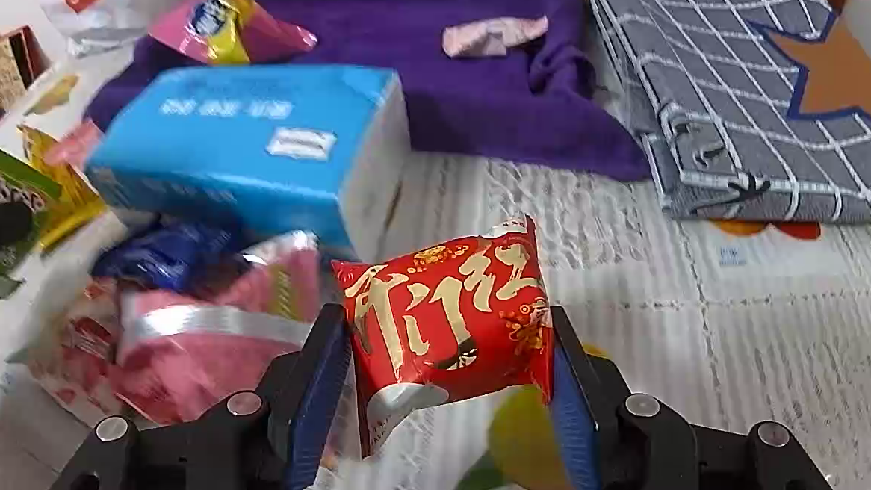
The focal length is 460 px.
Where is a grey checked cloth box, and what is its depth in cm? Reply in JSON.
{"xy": [760, 110], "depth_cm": 23.6}
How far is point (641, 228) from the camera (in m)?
0.21
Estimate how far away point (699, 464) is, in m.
0.06
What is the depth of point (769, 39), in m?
0.30
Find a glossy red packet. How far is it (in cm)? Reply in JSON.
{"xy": [448, 323], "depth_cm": 10.0}
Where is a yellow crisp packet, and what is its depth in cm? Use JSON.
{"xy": [79, 205], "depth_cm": 22.9}
